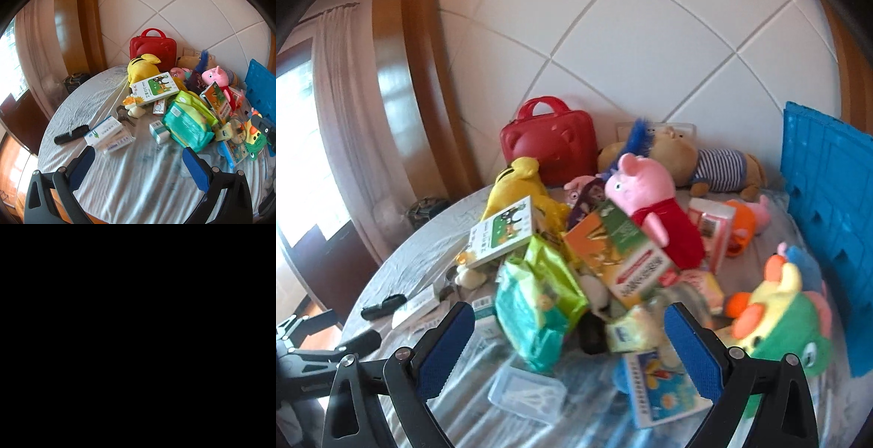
**Find the real distance, not the image one, between the black comb at (73,135) and the yellow plush at (143,68). [centimeters] Number only.**
40.0

**depth from camera for the white-and-blue medicine box at (104,132)
[centimeters] Number only.**
30.6

**Of the spot at (94,102) and the black comb at (73,135), which is a longer way from the camera?**
spot at (94,102)

**Tell me the depth offset from the striped cloth at (131,180) to the red handled case at (153,49). [centimeters] Number only.**
28.7

**Depth estimate for the green wipes pack at (188,127), please. [centimeters] Number only.**
27.2

**Need the closer of the spot at (194,77) and the yellow plush at (143,68) to the camera.**
spot at (194,77)

**Q: distance between the green wipes pack at (188,127) and the white-and-blue medicine box at (104,132) in centimeters? Number only.**
24.4

**Estimate how far from the lens the spot at (158,84) is. [centimeters] Number only.**
36.9

